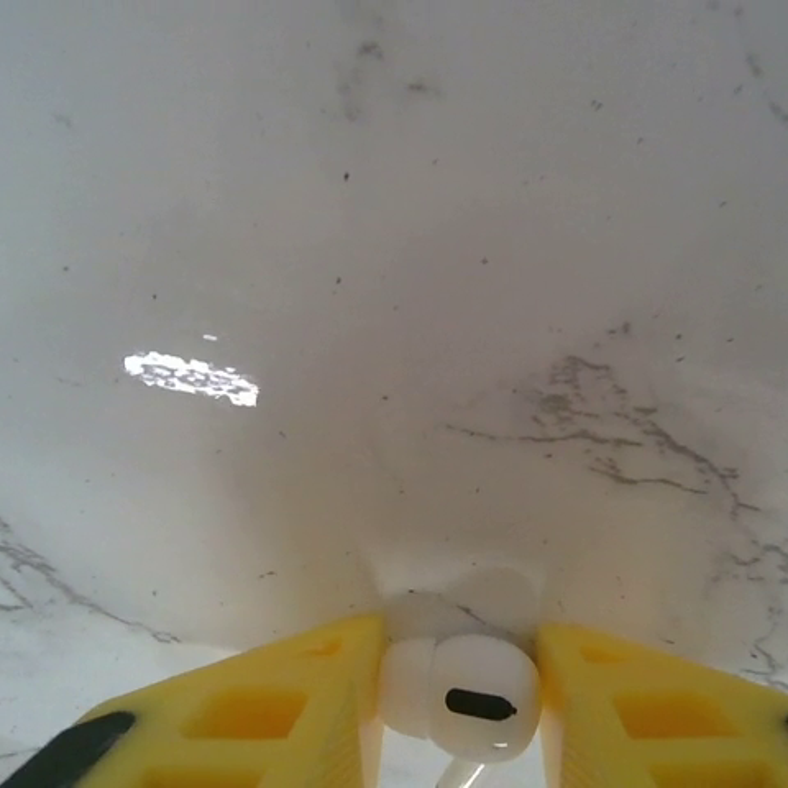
The distance from the gripper fingertips to the white earbud near column 463, row 698 is what? (Unit: mm) 13
